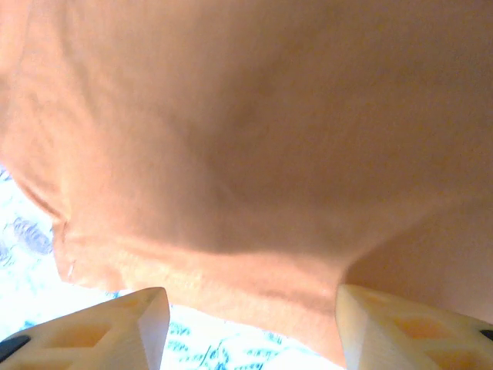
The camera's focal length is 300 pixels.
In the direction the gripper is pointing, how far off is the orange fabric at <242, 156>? The orange fabric is 1.3 cm ahead.
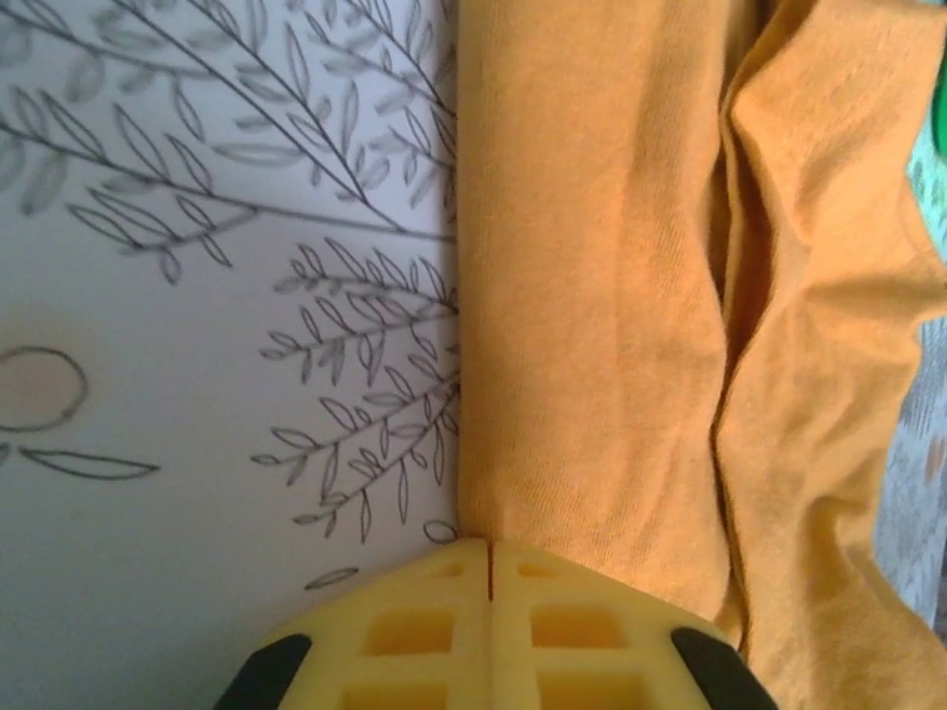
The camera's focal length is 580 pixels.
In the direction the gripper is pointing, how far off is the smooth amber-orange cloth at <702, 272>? The smooth amber-orange cloth at <702, 272> is 4.3 cm ahead.
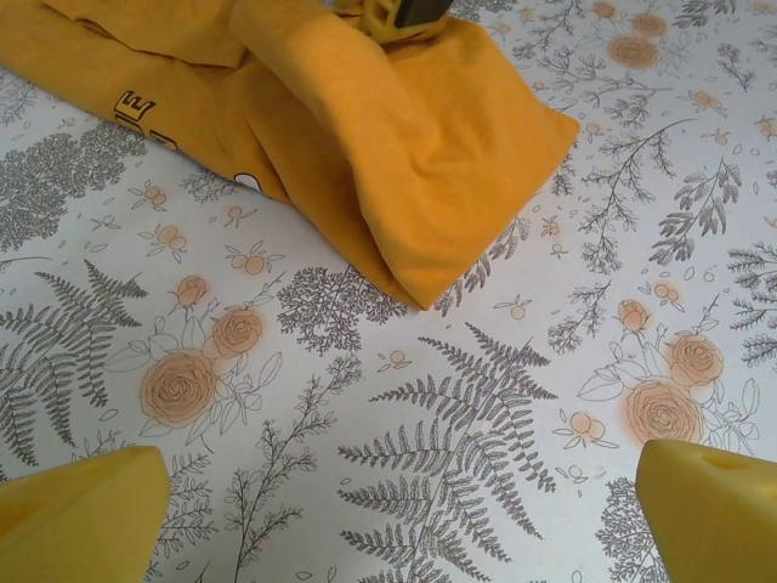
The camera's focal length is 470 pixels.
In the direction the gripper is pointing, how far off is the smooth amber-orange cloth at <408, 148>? The smooth amber-orange cloth is 17.0 cm ahead.
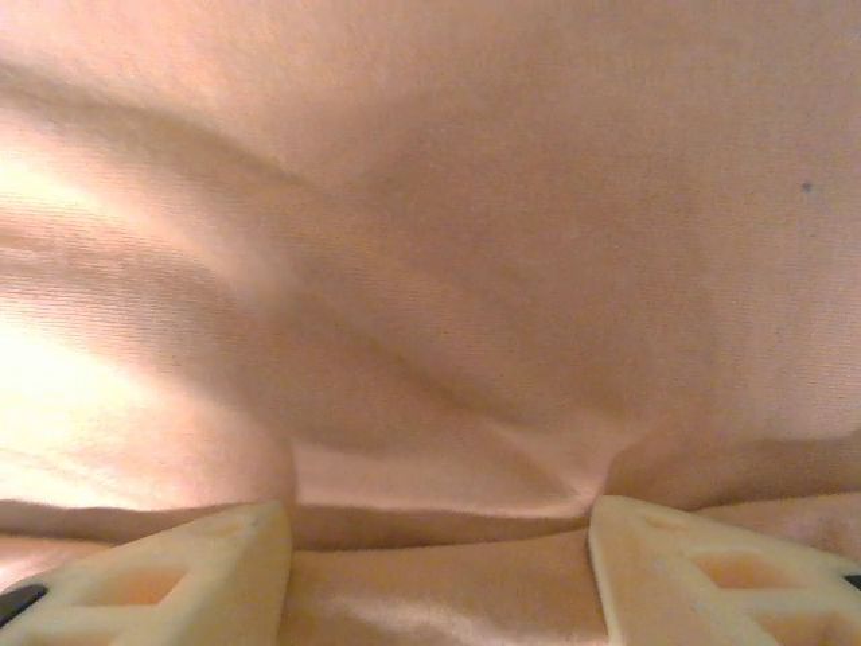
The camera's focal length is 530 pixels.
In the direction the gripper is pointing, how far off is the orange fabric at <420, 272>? The orange fabric at <420, 272> is 1.1 cm ahead.
